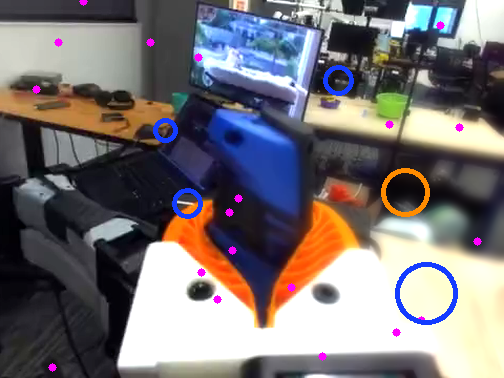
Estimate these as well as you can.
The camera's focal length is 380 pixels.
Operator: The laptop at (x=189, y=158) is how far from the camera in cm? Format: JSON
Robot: {"result_cm": 102}
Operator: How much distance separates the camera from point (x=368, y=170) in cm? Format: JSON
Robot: {"result_cm": 281}
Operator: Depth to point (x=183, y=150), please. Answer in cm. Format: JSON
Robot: {"result_cm": 104}
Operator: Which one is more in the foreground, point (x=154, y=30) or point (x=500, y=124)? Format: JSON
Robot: {"result": "point (x=154, y=30)"}
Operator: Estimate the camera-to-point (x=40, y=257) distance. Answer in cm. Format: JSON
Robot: {"result_cm": 50}
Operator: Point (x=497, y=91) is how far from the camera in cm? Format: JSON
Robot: {"result_cm": 473}
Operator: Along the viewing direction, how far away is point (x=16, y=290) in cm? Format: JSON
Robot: {"result_cm": 183}
